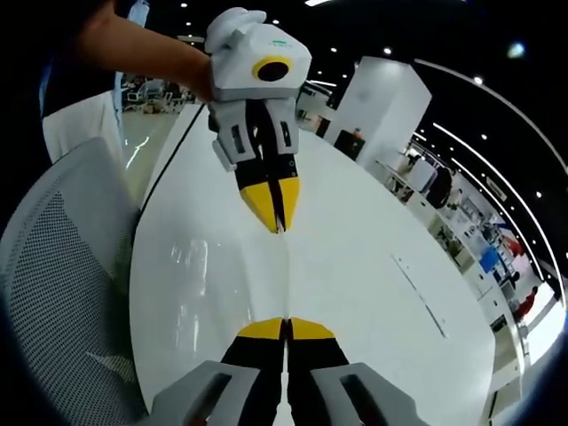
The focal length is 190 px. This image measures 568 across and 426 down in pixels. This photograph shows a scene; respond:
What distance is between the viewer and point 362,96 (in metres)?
2.092

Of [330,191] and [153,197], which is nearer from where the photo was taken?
[153,197]

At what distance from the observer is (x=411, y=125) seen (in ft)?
6.662

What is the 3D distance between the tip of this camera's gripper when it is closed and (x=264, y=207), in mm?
88

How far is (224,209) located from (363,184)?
2.512 feet

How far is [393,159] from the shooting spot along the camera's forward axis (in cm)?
230.2

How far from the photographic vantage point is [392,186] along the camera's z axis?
2.546 m

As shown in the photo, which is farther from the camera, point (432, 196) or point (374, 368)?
point (432, 196)

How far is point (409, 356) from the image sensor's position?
23.2 centimetres

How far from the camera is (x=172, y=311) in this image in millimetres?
180

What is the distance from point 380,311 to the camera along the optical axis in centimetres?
30.1

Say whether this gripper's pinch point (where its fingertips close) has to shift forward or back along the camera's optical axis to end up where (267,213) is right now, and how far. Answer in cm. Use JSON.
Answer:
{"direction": "forward", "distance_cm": 4.3}

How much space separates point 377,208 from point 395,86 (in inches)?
90.84

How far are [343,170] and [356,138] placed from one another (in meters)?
1.676

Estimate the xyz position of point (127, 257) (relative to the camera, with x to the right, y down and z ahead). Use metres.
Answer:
(-0.230, 0.046, 0.201)

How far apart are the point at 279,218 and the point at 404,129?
9.603ft

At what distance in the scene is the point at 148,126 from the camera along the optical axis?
7.541 ft

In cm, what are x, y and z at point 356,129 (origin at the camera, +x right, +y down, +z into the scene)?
(101.6, -137.7, 226.8)

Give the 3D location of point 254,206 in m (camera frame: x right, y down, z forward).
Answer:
(-0.027, -0.018, 0.167)

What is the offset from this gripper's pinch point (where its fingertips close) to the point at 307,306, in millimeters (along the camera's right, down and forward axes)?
(23, 64, 134)

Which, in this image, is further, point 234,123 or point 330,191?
point 330,191

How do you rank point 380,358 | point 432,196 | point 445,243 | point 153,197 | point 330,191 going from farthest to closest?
point 445,243
point 432,196
point 330,191
point 153,197
point 380,358

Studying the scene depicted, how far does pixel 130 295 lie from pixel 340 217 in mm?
497

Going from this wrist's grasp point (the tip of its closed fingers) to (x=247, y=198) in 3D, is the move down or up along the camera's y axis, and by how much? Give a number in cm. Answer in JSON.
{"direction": "up", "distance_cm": 8.0}

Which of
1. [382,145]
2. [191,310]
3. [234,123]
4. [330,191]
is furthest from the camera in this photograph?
[382,145]

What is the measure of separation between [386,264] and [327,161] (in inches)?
25.62

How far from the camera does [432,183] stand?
1801 mm
